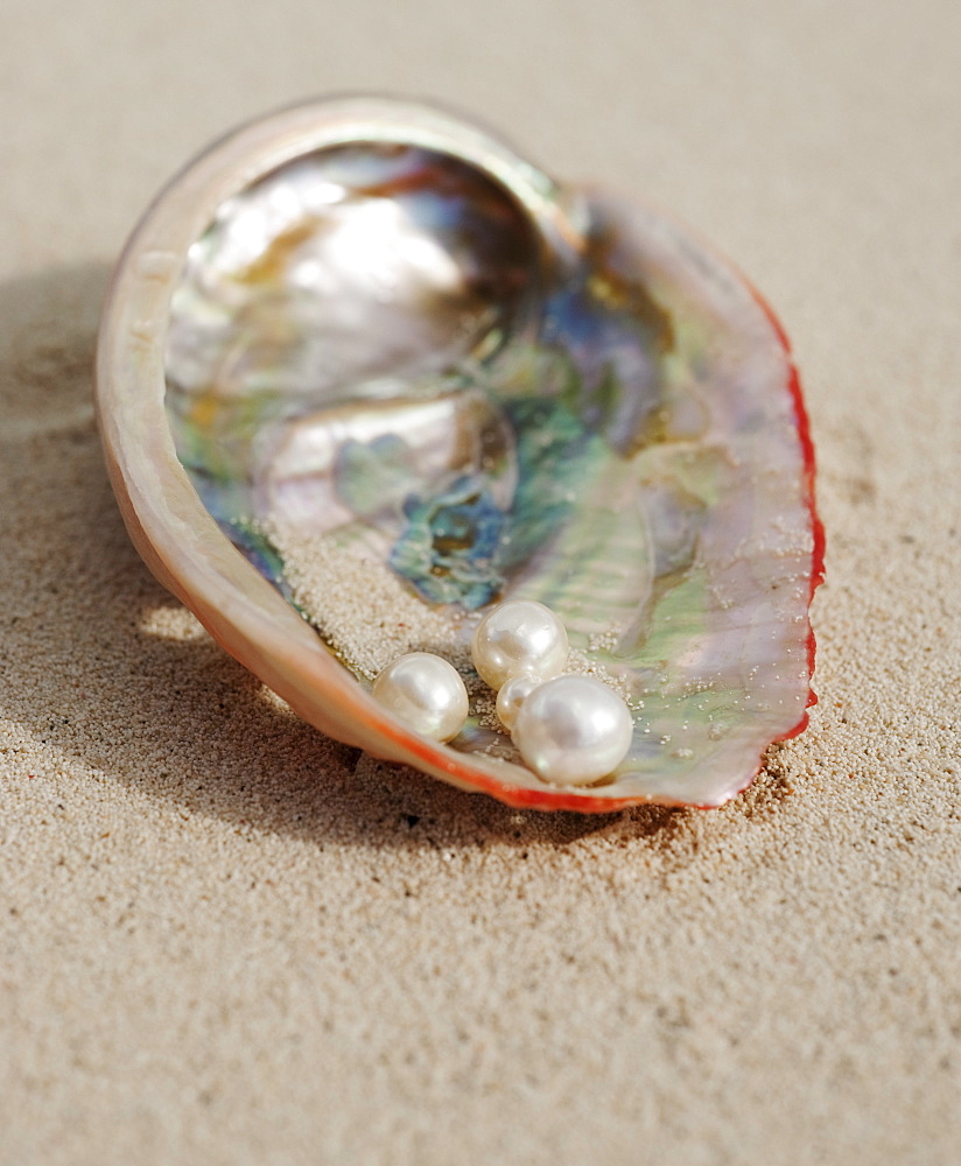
(1) Find the distance between the cluster of pearls near (525, 695) and the camera. (Unit: cm) Round it. Answer in JSON.
Solution: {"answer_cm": 14}
(2) is the seashell closer than 40 cm to the camera
Answer in JSON.
Solution: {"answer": true}
(3) Need depth of the white pearl near (573, 730) from the camera. (Unit: cm) Round it. Answer in JSON.
Solution: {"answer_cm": 13}
(4) Which is further into the scene, the surface at (883, 771) or the surface at (268, 272)? Answer in JSON.
Solution: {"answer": "surface at (268, 272)"}
(5) Ranking the surface at (769, 840) and the surface at (176, 220) by distance from the camera, which comes out farther? Answer in JSON.
Solution: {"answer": "surface at (176, 220)"}
